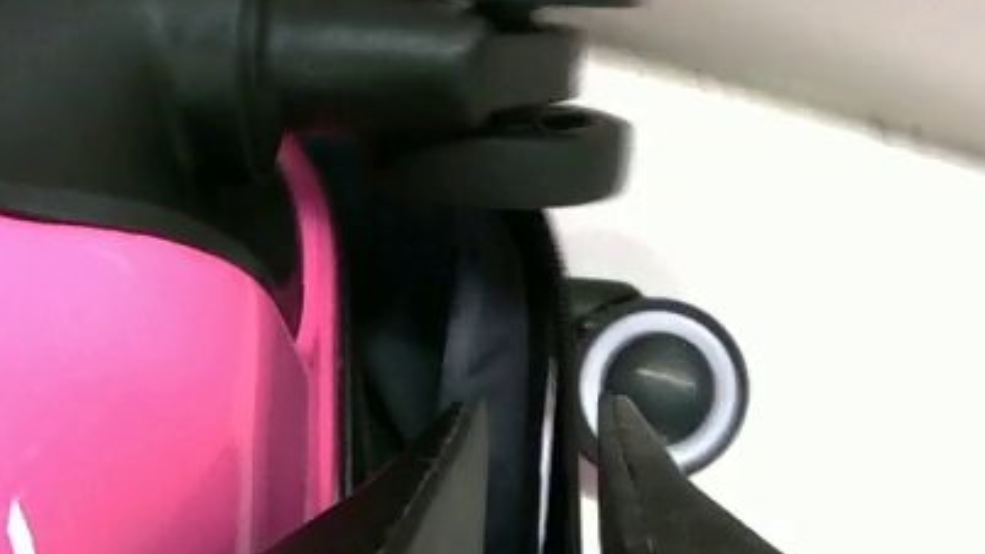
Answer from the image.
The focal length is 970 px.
When painting this scene from back to front, would the luggage at (x=30, y=359) be painted before the white-ringed wheel at (x=662, y=383)?
No.

Which side of the white-ringed wheel at (x=662, y=383), left or right, should a spoon go if it must sit between the white-ringed wheel at (x=662, y=383) and the luggage at (x=30, y=359) in the picture?
Left.

Were the luggage at (x=30, y=359) dragged directly away from the gripper, would it drift left or right in this view?
Left.

If someone said the luggage at (x=30, y=359) is farther from the camera than the white-ringed wheel at (x=662, y=383), would they be wrong or right?
Wrong.

